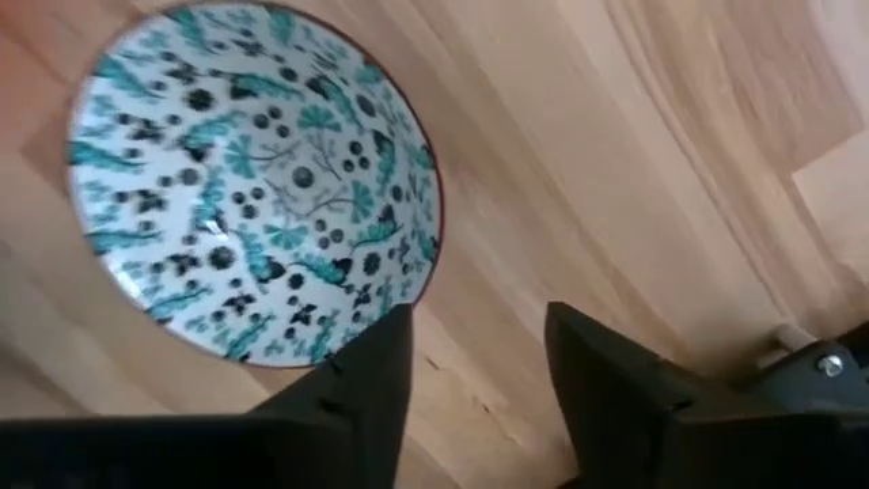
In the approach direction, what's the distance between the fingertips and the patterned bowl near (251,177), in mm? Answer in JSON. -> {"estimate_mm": 78}
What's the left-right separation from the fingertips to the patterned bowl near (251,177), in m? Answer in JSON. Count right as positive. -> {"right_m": -0.087}
